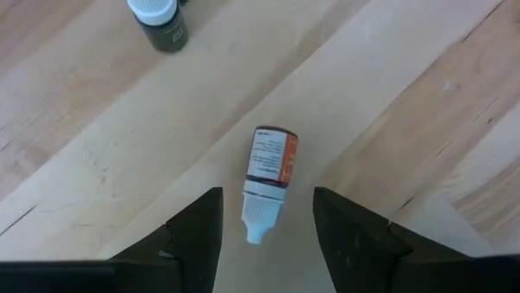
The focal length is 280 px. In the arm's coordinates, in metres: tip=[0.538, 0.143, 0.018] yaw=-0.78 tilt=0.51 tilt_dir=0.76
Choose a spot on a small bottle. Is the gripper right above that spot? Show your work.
Small bottle: pixel (275, 139)
Going straight down, the gripper lands at: (272, 203)
Offset right in the image: about 0.001 m
Offset up in the image: about 0.026 m
Image right, in the arm's axes = (cos(yaw), sin(yaw)) = (cos(-0.78), sin(-0.78)) = (0.711, -0.703)
Image up, in the arm's axes = (-sin(yaw), cos(yaw)) = (0.703, 0.711)
Move = offset right * image right + offset up * image up = 0.001 * (0.711, -0.703) + 0.026 * (0.703, 0.711) = (0.019, 0.018) m
Goal = tip + move = (0.538, 0.143) + (0.019, 0.018) = (0.557, 0.161) m
Distance to move = sqrt(0.019^2 + 0.018^2) = 0.026 m
Lined up (within 0.02 m)? 0.026 >= 0.02, so no
